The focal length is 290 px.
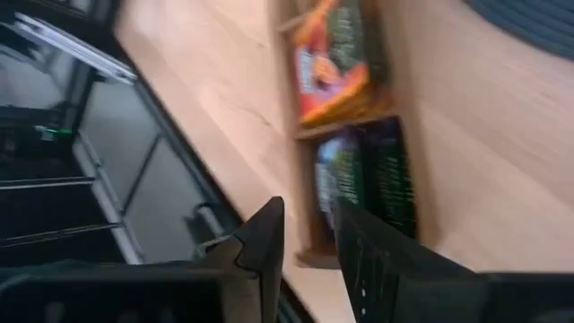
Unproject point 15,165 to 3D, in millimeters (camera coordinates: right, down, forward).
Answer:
(-480, 8, 514)

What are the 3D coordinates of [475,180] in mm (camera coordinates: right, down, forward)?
(117, 12, 179)

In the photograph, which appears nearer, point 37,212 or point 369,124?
point 369,124

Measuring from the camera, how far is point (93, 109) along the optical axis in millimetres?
508

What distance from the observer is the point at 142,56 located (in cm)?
41.3

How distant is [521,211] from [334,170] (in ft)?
0.36

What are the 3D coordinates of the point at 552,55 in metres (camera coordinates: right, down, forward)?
(0.144, -0.057, 0.157)

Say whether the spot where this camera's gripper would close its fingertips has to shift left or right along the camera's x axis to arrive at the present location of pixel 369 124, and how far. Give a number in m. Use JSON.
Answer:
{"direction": "right", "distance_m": 0.036}

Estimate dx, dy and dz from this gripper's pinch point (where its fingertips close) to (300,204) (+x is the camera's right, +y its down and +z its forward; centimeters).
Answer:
(-0.1, 1.1, 8.8)

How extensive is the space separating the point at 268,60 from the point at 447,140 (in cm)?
16.9

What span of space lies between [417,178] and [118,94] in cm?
44.4

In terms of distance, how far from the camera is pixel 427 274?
0.06 metres

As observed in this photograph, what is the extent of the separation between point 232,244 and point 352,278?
0.129ft

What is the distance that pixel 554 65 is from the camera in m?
0.16

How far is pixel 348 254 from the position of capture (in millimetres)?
88

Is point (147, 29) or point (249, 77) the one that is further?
point (147, 29)

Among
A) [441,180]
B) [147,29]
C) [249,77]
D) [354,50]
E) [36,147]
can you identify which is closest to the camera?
[354,50]

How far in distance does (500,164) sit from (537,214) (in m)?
0.03

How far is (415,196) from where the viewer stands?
15.2 centimetres

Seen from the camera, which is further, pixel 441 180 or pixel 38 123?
pixel 38 123

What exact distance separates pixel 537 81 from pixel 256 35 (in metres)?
0.22

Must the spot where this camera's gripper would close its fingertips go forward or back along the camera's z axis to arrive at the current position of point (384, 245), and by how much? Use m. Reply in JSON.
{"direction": "back", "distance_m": 0.040}

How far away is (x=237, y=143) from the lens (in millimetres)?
302

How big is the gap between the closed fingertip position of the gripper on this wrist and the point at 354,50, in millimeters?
88

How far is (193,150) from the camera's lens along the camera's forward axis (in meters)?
0.35

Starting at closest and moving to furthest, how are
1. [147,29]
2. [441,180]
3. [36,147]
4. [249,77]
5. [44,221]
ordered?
[441,180]
[249,77]
[147,29]
[36,147]
[44,221]

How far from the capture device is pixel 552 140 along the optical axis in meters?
0.16
